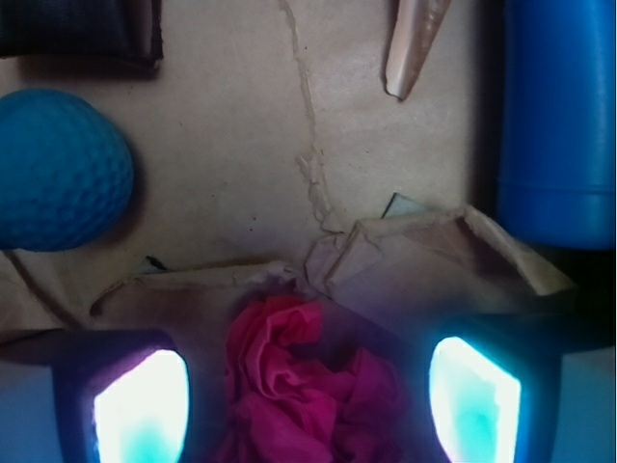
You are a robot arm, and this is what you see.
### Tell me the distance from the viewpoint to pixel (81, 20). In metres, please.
0.065 m

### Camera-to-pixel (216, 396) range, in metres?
0.106 m

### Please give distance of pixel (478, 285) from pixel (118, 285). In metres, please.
0.116 m

